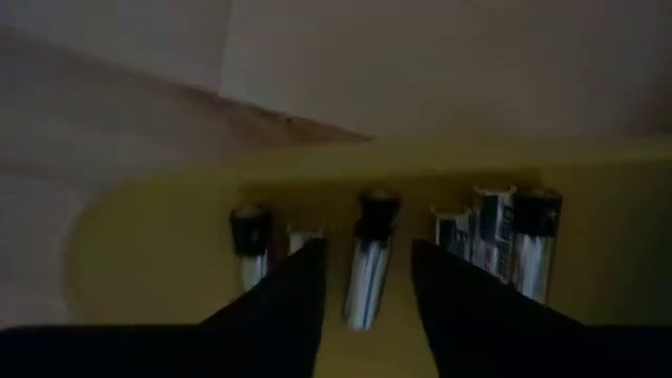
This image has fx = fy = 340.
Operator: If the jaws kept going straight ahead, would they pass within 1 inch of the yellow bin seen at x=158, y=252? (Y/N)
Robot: N
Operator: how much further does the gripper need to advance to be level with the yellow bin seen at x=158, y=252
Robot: The along-axis distance from the fingertips to the yellow bin seen at x=158, y=252 works out to 0.7 inches.
